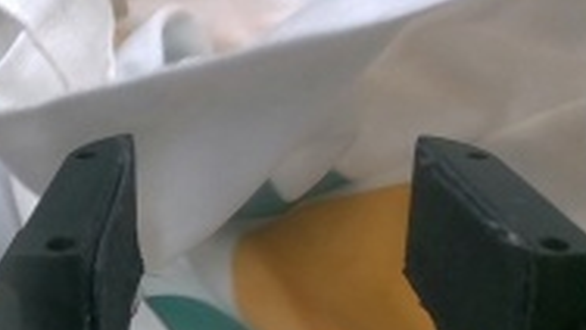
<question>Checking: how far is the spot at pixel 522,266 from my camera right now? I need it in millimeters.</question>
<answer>75 mm</answer>
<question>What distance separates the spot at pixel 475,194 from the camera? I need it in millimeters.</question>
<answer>87 mm</answer>
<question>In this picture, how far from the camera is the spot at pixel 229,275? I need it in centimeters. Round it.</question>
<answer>22 cm</answer>
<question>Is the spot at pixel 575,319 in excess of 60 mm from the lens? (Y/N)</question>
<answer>Y</answer>
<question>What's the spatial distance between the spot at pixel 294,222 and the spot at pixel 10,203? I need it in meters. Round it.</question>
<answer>0.13 m</answer>
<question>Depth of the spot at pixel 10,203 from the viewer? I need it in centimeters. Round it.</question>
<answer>27 cm</answer>
